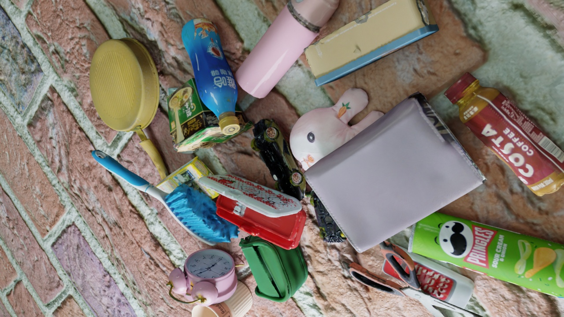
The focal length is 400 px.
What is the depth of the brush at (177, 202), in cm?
79.9
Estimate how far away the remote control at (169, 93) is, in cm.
82.2
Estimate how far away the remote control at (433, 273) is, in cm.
64.0
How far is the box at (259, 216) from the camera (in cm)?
71.6
